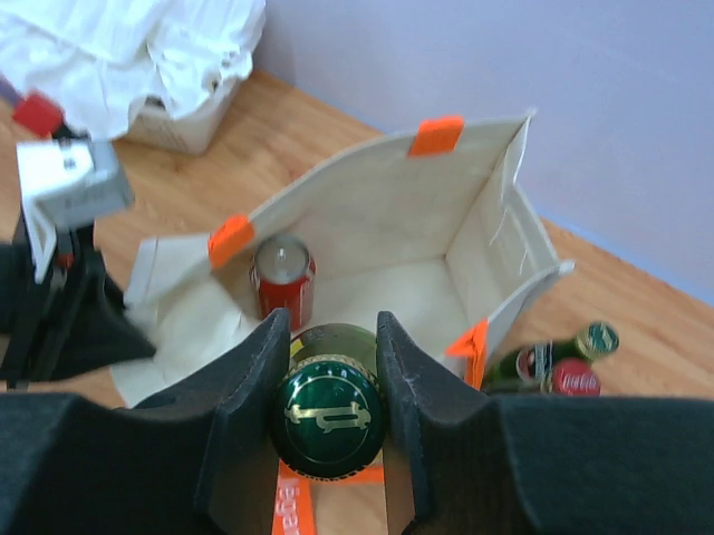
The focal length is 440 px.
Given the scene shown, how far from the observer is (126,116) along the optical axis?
1.631 feet

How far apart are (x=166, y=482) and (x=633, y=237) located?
66.6cm

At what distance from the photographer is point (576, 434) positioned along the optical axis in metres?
0.03

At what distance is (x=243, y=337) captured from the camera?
344 millimetres

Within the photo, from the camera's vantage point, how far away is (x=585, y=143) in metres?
0.53

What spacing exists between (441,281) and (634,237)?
10.97 inches

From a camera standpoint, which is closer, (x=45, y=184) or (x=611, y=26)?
(x=45, y=184)

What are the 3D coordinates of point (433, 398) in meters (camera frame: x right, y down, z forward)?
(0.014, 0.024, 0.076)

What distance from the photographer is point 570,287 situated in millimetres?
572

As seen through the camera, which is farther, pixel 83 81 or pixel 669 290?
pixel 669 290

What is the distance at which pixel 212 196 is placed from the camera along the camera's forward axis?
0.58 meters

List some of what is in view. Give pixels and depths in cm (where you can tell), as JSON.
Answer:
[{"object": "green glass bottle", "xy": [329, 414]}, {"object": "red can", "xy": [282, 279], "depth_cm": 36.8}]

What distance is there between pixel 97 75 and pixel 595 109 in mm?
574

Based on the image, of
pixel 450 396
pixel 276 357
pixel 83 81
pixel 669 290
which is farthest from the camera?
pixel 669 290

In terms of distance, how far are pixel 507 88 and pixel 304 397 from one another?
53.4 cm

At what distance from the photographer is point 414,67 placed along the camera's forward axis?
57.6cm

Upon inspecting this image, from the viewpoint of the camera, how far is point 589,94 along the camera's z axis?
48.2 centimetres

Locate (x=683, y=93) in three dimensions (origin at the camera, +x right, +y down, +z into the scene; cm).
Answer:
(33.3, -17.3, 43.4)
